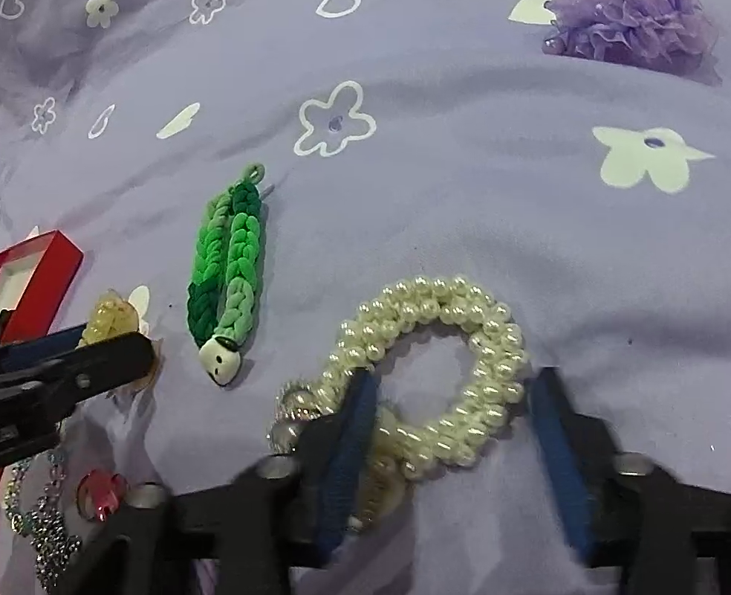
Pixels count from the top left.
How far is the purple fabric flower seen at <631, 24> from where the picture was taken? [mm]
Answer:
around 140 millimeters
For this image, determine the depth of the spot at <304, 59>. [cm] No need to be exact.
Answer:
around 26 centimeters
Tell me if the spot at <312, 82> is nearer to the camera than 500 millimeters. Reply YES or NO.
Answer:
YES
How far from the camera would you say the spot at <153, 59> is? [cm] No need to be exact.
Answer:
around 35 centimeters
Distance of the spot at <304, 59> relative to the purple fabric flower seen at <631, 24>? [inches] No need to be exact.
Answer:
around 8 inches
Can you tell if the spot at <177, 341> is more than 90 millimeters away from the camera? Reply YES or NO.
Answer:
YES
